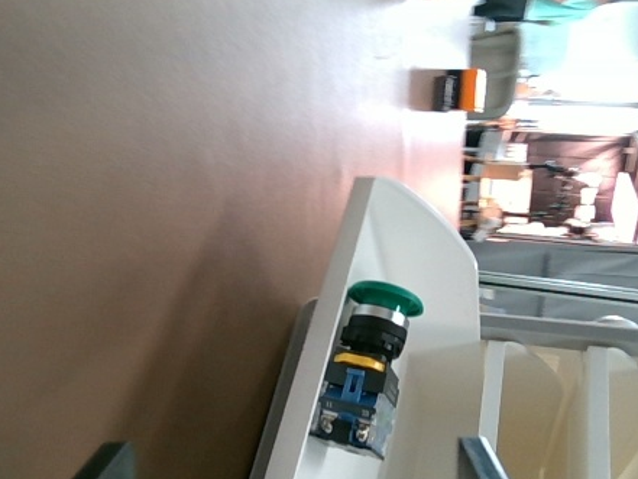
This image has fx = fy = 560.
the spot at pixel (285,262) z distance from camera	0.417 metres
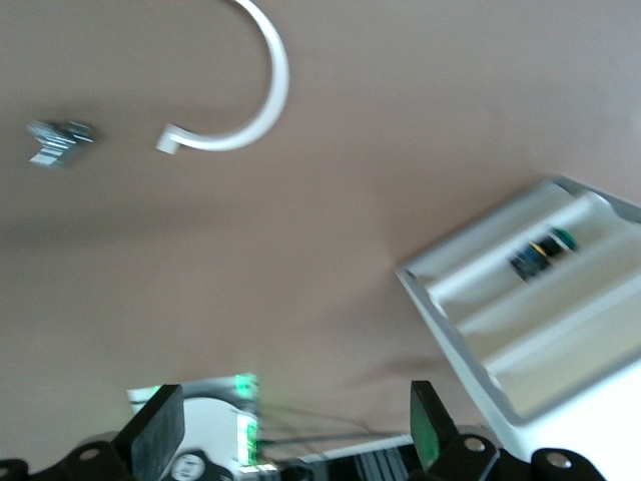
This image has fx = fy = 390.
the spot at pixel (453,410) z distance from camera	0.824 metres
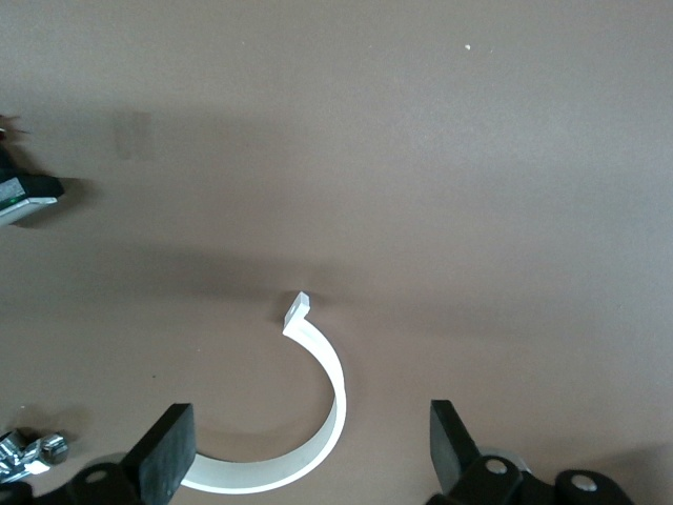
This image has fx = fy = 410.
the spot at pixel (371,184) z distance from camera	0.281 metres
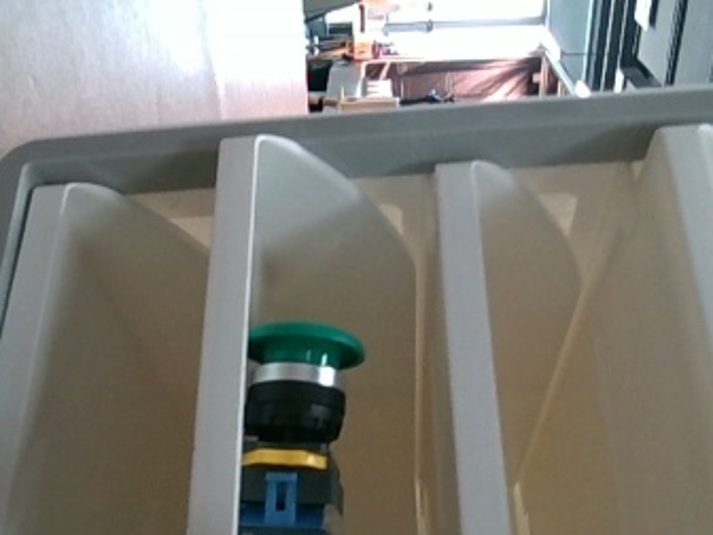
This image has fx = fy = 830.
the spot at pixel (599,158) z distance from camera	0.284 metres
